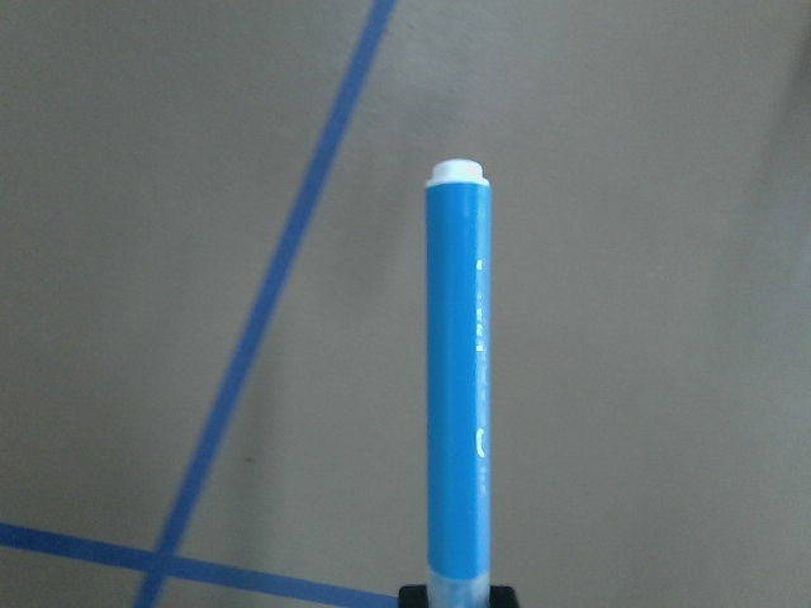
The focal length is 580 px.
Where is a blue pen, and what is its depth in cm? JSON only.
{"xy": [458, 190], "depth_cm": 12.8}
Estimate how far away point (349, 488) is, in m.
0.29
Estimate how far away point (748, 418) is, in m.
0.36
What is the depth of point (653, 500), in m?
0.34
